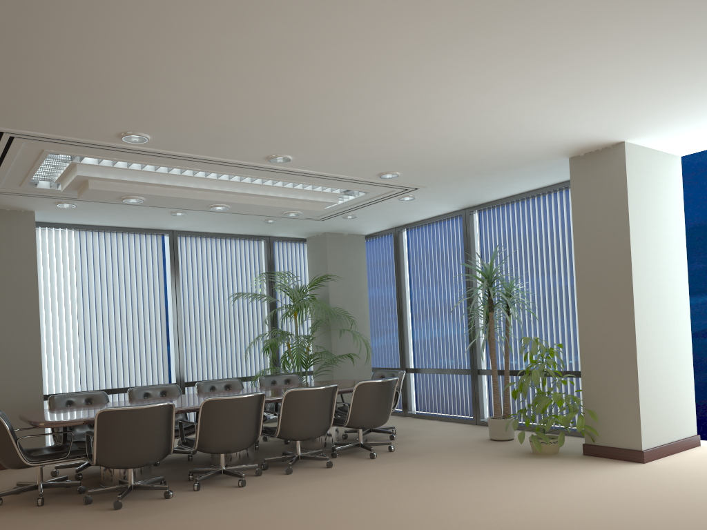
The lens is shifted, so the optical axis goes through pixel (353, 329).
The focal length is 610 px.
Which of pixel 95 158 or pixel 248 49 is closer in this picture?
pixel 248 49

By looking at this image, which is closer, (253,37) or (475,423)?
(253,37)

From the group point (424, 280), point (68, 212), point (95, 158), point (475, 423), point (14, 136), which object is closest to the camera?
point (14, 136)

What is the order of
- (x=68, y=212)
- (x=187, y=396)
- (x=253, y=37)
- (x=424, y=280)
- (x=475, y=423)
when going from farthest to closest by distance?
(x=424, y=280) → (x=475, y=423) → (x=68, y=212) → (x=187, y=396) → (x=253, y=37)

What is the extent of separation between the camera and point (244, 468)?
5.96 m

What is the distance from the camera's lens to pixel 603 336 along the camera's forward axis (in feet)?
19.7

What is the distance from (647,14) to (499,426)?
15.7 ft

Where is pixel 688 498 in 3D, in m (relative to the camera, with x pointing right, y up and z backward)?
(2.49, -1.25, -4.52)

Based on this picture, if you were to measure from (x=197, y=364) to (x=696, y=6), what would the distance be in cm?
765

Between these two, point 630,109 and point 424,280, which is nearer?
point 630,109

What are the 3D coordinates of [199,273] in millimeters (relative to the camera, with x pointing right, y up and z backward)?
(-2361, 863, -9356)

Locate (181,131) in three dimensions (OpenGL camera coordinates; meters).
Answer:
(-1.38, 1.58, -4.86)

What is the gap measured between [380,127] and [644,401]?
139 inches

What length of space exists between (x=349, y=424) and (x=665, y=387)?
10.5 ft

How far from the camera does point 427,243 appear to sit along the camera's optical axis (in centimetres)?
941

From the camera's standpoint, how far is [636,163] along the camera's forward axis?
5.86m

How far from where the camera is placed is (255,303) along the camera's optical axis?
990 cm

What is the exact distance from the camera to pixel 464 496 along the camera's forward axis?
4898 mm

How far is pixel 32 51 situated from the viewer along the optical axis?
11.3ft

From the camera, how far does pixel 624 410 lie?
19.2 ft

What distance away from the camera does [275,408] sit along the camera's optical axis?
778 cm

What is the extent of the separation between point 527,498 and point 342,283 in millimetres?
5863

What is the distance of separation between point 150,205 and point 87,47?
13.1 ft
